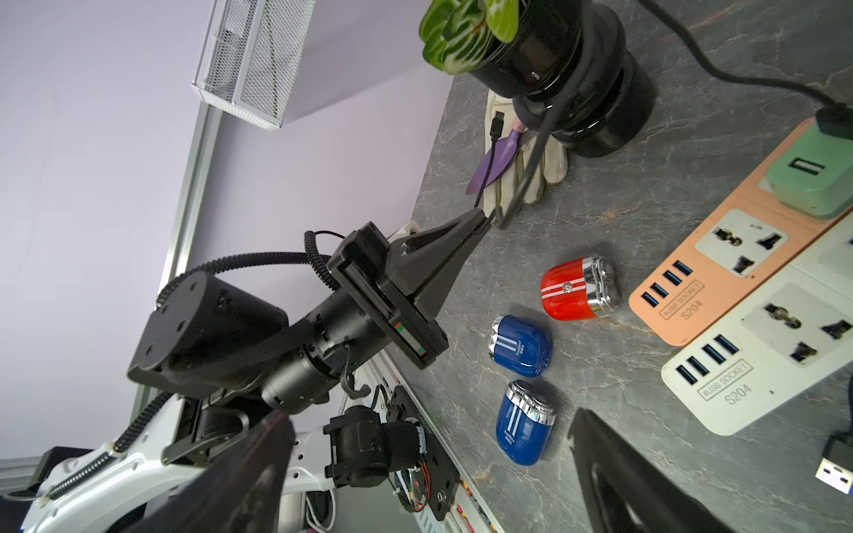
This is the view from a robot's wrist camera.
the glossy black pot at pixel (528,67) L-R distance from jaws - 3.0 inches right
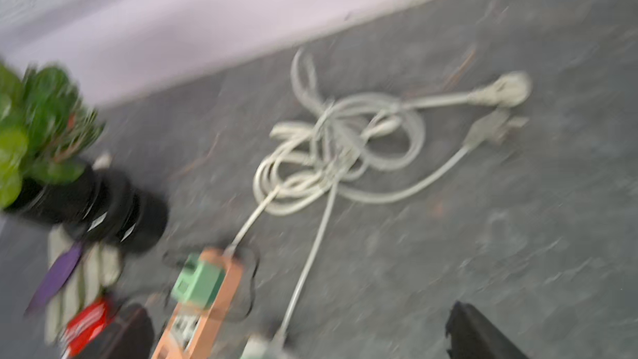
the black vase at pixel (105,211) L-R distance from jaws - 9.7 inches left
